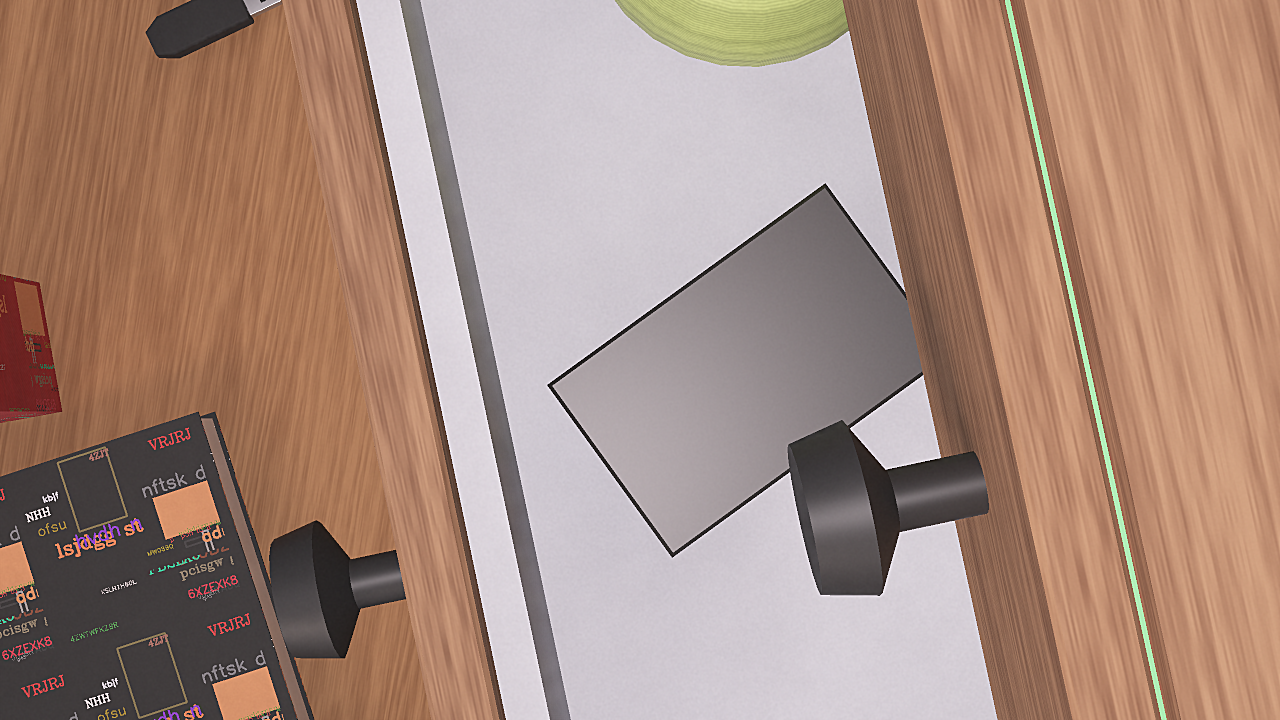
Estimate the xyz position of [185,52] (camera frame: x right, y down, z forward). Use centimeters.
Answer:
(-15.8, -10.7, 65.8)

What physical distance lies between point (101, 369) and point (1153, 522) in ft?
1.59

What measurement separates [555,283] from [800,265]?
59mm

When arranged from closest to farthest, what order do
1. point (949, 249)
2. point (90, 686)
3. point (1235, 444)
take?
point (1235, 444) < point (949, 249) < point (90, 686)

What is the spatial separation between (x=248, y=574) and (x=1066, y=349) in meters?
0.42

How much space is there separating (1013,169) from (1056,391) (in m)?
0.03

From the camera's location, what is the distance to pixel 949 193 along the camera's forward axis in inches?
10.61

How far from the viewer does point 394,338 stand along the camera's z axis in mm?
342

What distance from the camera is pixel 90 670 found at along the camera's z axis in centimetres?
63.2

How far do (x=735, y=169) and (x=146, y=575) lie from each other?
0.31 m

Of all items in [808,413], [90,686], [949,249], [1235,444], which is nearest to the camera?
[1235,444]

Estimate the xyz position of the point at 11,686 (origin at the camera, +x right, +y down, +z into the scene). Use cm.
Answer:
(-21.0, 10.9, 63.2)

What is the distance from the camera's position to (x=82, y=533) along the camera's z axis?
0.63m

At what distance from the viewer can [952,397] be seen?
0.30m

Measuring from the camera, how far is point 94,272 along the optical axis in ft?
2.17

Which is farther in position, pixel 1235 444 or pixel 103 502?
pixel 103 502

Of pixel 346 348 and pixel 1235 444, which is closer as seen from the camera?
pixel 1235 444

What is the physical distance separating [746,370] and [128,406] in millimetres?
346

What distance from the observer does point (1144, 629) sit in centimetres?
27.3

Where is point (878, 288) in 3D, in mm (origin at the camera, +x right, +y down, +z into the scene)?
(48, -14, 378)

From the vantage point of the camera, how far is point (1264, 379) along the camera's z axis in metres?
0.25

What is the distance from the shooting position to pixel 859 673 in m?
0.41

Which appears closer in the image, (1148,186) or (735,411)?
(1148,186)
